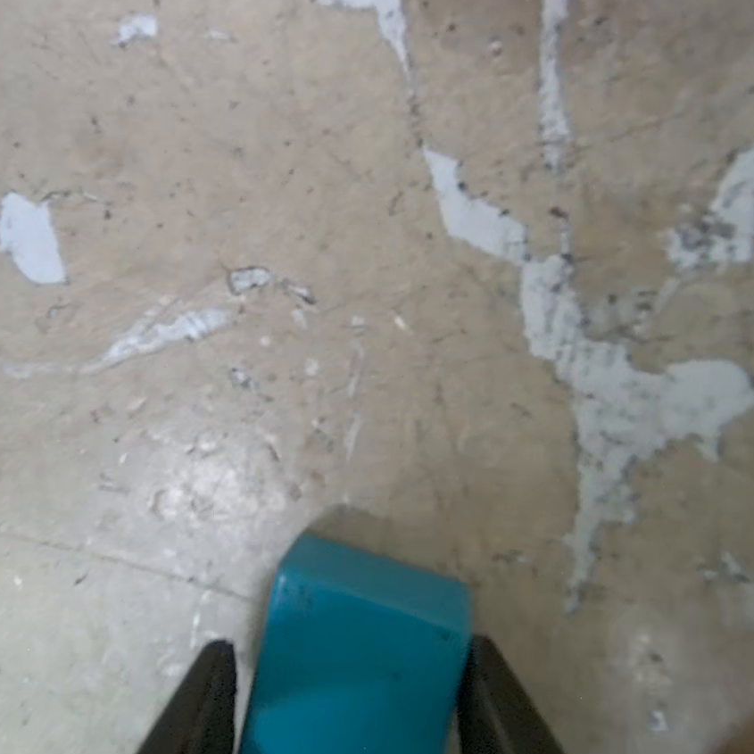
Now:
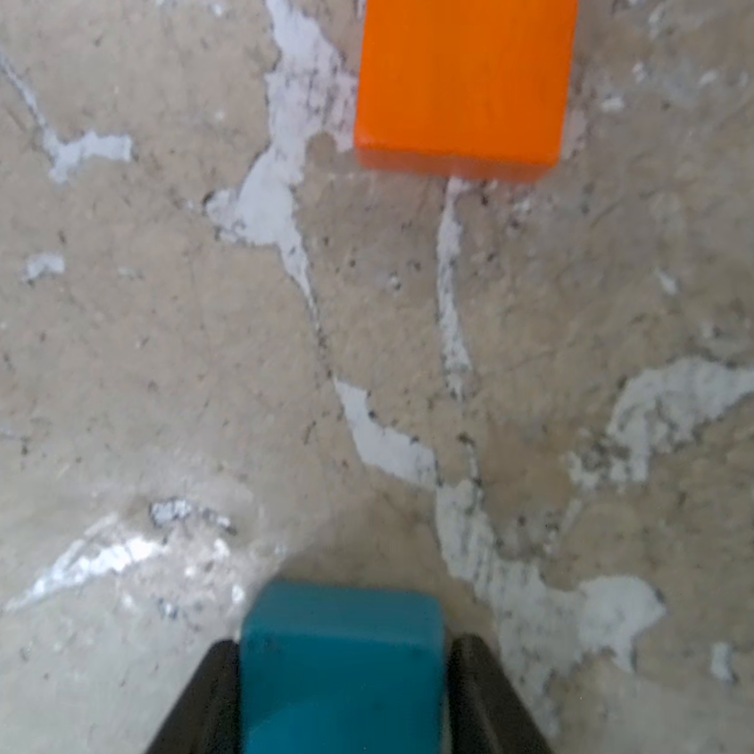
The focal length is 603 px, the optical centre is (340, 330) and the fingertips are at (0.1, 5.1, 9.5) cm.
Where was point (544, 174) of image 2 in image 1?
out of view
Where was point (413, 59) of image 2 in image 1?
out of view
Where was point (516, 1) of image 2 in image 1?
out of view
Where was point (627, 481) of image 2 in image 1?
[729, 260]
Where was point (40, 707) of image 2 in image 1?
[109, 470]
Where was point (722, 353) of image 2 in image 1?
out of view
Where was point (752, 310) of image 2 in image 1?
out of view
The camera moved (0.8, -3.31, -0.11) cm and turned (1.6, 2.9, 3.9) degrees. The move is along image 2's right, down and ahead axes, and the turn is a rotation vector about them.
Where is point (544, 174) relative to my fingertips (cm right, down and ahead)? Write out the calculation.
In image 1: out of view, so can't triangulate
Depth ≈ 8.9 cm
Right of the camera = (x - centre x) · depth / focal length = (544 - 340) · 8.9 / 603 = 3.0 cm
Down from the camera = (y - centre y) · depth / focal length = (174 - 330) · 8.9 / 603 = -2.3 cm
From the fingertips = (right, down, depth) - fingertips = (3.0, -2.3, 8.9) - (0.1, 5.1, 9.5) = (2.9, -7.4, -0.6) cm
Between the fingers? no
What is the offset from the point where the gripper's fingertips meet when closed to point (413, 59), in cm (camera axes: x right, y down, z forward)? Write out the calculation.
In image 1: out of view, so can't triangulate
Depth ≈ 8.3 cm
Right of the camera ≈ 1.0 cm
Down from the camera ≈ -3.5 cm
From the fingertips = (right, down, depth) - fingertips = (1.0, -3.5, 8.3) - (0.1, 5.1, 9.5) = (0.9, -8.6, -1.2) cm
Between the fingers? no
